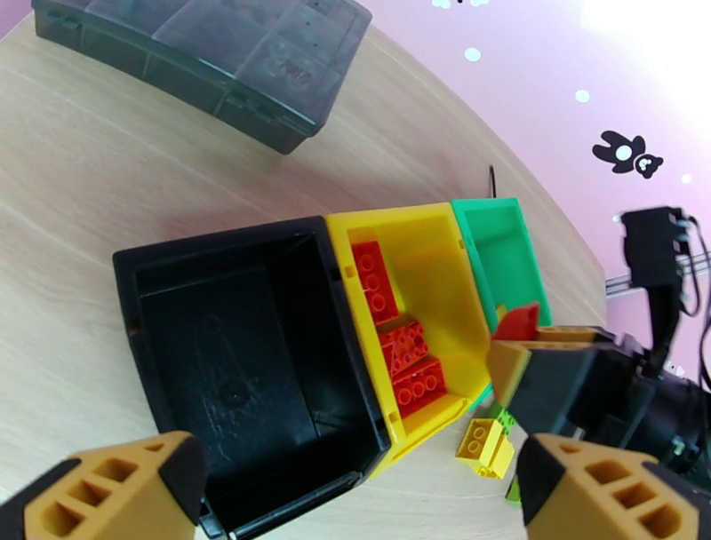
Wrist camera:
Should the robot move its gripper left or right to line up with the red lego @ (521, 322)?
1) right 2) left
1
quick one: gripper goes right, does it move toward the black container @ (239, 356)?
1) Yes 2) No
2
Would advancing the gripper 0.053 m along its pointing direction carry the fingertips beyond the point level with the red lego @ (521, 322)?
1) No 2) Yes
1
